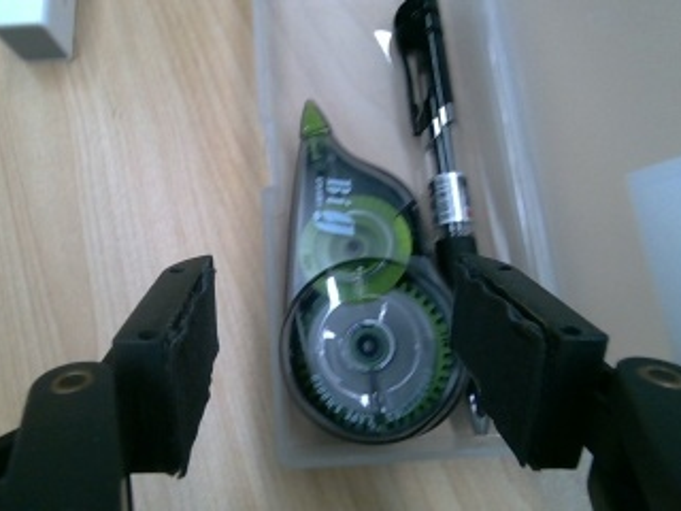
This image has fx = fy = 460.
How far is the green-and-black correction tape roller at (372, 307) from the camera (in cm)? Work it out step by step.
Actual size: about 6.8 cm
Edge pixels: (372, 167), (372, 441)
Size in pixels = 441 - 167 = 274 px
Depth = focal length * actual size / size in pixels = 460 * 6.8 / 274 = 11.4 cm
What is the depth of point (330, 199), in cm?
12.2
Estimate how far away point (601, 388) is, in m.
0.07
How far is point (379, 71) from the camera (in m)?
0.16
